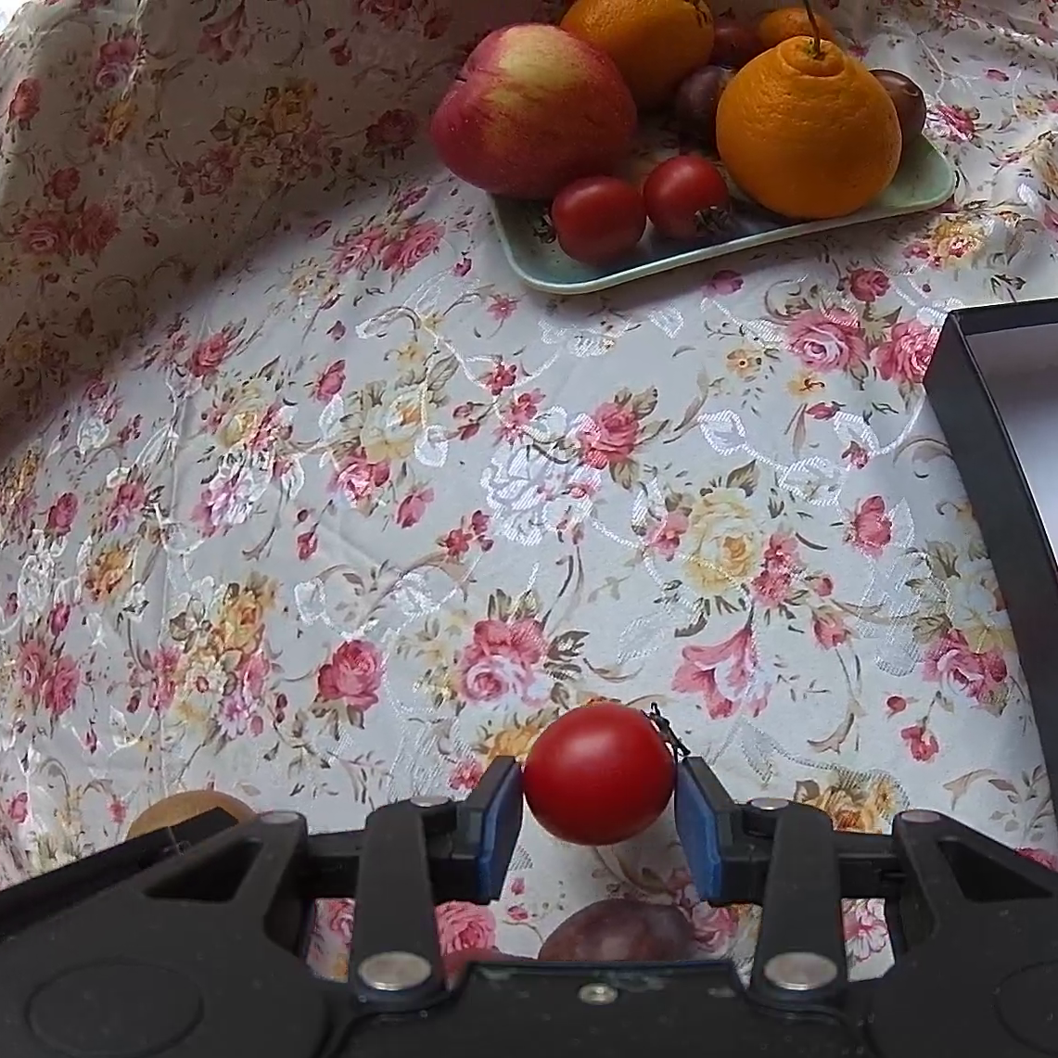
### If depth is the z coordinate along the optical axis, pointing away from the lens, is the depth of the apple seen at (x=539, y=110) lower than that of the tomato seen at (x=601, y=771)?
no

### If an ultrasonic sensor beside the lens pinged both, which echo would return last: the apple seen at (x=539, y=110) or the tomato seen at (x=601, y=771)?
the apple

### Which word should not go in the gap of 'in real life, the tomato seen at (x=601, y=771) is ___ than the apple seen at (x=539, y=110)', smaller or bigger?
bigger

